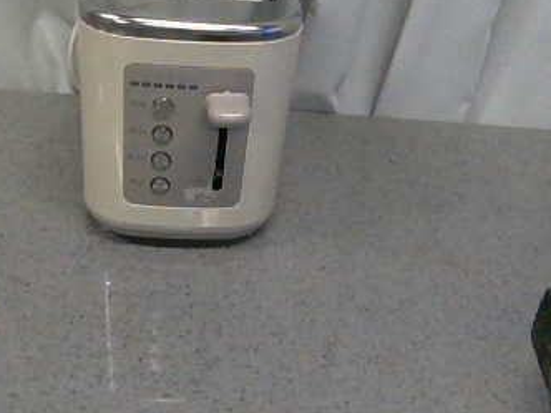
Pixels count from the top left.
Q1. Which is farther from the spot the photo was taken from, the surface at (62,131) or the surface at (490,329)?
A1. The surface at (62,131) sits farther back.

Q2. Which is farther from the spot the photo was taken from, the surface at (369,48) or the surface at (273,179)?
A2. The surface at (369,48) sits farther back.

Q3. What's the depth to the surface at (372,5)?
A3. Around 66.5 centimeters.

Q4. How much is the distance from the surface at (273,179) to the surface at (47,17)?
A4. Around 32.9 centimeters.

